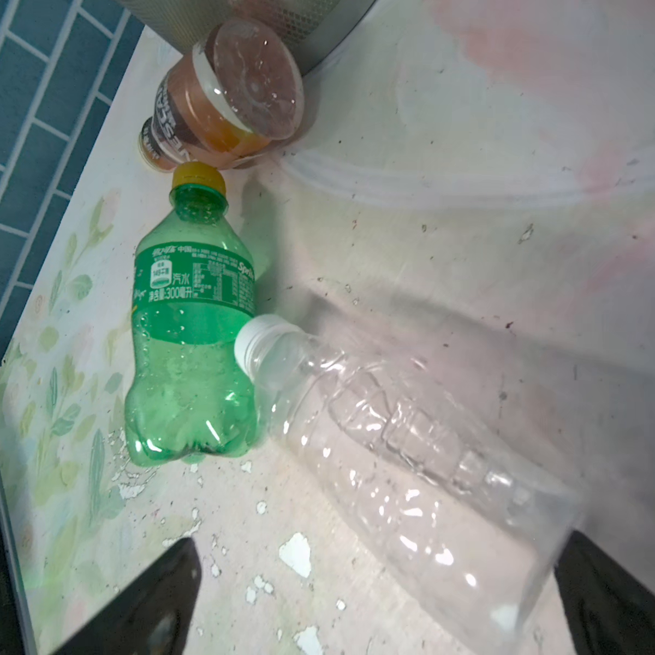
Query: To land on the brown bottle at pixel <228, 101>, should the green bottle at pixel <191, 394> move up or down on screen?
Result: Up
Query: To get the brown bottle at pixel <228, 101> to the horizontal middle of the wrist-camera image, which way does it need to be moved sideways?
Result: Right
Query: Which lateral direction should the green bottle at pixel <191, 394> be displaced in so that it is horizontally centred in the frame, the camera remaining stationary?
Result: Right
